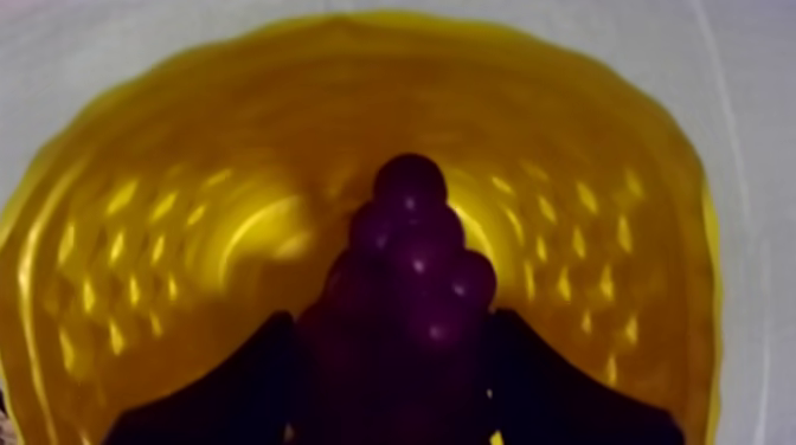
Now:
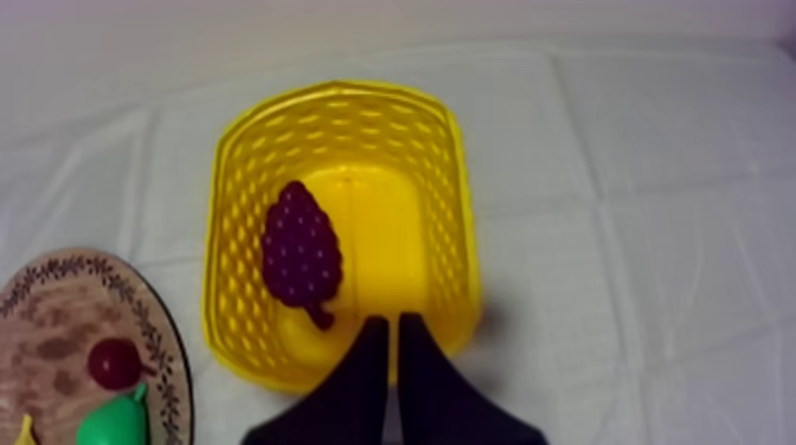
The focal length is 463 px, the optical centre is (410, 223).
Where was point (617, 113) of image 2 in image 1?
[784, 80]
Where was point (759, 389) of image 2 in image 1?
out of view
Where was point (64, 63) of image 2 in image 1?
out of view
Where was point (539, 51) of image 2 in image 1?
out of view
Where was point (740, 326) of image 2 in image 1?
out of view
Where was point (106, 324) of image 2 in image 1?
out of view
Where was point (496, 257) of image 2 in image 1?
hidden
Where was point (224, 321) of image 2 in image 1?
out of view
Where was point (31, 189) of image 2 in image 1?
out of view
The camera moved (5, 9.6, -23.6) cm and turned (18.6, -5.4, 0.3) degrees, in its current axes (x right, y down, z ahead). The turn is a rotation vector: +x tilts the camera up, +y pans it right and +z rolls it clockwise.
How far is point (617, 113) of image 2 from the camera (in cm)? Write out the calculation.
Same point in image 1: (784, 80)
Lens distortion: too large to triangulate
Depth ≈ 45.9 cm
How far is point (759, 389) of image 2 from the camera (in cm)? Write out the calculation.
Same point in image 1: out of view, so can't triangulate
Depth ≈ 35.0 cm
